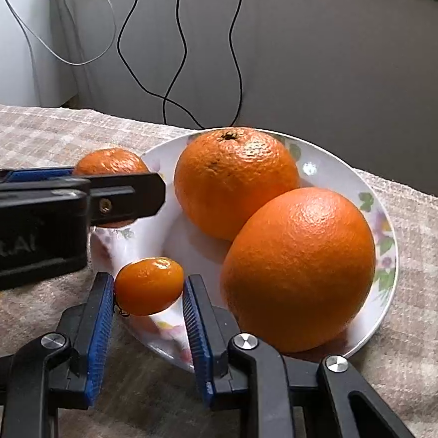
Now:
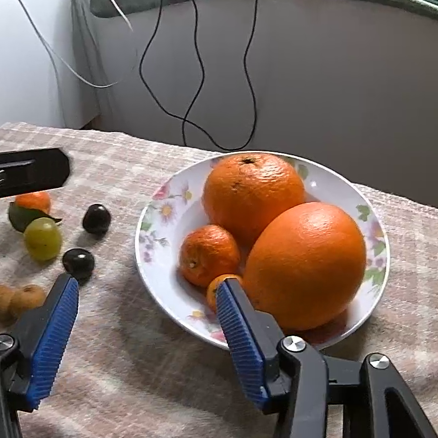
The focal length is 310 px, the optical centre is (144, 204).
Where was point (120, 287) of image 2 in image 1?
[78, 286]
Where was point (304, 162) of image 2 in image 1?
[296, 140]
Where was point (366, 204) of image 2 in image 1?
[369, 192]
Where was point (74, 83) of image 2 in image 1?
[51, 61]
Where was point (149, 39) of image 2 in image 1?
[129, 14]
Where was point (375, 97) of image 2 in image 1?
[370, 79]
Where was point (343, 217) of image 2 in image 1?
[346, 207]
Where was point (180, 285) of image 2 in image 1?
hidden
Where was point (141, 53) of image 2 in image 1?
[120, 29]
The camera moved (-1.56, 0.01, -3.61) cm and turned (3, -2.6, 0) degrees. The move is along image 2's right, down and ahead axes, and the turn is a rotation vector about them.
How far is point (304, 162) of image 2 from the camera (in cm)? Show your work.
Match in image 1: (296, 140)
Lens distortion: too large to triangulate
Depth ≈ 24.3 cm
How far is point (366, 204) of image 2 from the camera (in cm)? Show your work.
Match in image 1: (369, 192)
Lens distortion: too large to triangulate
Depth ≈ 19.4 cm
